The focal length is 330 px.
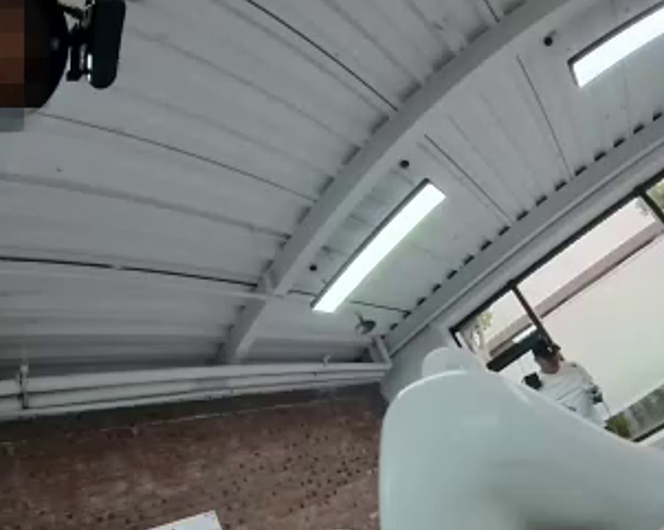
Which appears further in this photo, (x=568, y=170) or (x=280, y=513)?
(x=568, y=170)

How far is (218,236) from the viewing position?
7.589 ft

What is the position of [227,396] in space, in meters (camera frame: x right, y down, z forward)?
(-0.995, 1.100, 3.010)

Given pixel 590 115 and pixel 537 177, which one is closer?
pixel 590 115

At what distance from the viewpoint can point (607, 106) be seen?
2.200 meters

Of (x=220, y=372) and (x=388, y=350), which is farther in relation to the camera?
(x=388, y=350)

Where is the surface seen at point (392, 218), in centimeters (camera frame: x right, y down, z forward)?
(35.5, -29.0, 213.0)

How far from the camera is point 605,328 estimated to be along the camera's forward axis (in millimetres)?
2496

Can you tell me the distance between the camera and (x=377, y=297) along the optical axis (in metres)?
3.489

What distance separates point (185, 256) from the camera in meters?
2.321

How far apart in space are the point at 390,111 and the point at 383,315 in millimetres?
2308

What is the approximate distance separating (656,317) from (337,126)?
3.156 m

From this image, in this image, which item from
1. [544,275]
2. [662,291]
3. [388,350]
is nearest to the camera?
[662,291]

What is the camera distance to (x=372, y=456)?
10.560 feet

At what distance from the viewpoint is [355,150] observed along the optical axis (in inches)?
85.43

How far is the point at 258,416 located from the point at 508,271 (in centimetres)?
290.3

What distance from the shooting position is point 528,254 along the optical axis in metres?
3.095

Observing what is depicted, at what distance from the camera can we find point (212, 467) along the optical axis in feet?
7.997

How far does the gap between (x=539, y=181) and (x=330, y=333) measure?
2593mm

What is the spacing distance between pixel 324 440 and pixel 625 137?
13.998 ft

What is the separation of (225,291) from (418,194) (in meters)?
1.398

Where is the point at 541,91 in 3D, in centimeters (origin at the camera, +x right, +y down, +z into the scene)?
(128.8, -133.1, 205.5)

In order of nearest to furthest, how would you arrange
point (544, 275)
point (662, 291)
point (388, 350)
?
1. point (662, 291)
2. point (544, 275)
3. point (388, 350)
